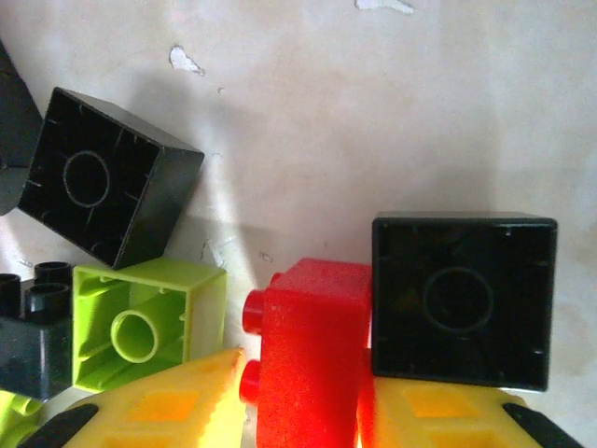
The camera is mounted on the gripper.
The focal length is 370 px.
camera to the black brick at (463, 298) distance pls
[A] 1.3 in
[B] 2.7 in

[B] 2.7 in

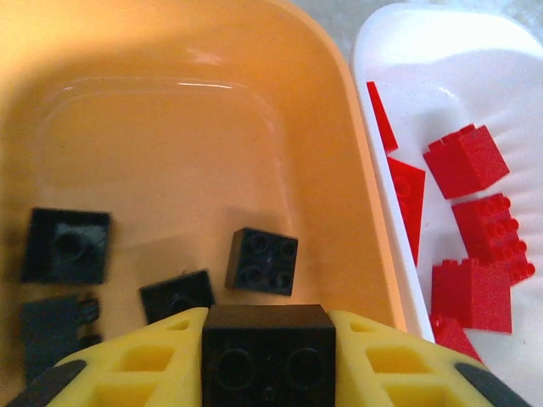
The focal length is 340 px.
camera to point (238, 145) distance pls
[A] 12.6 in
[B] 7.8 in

[B] 7.8 in

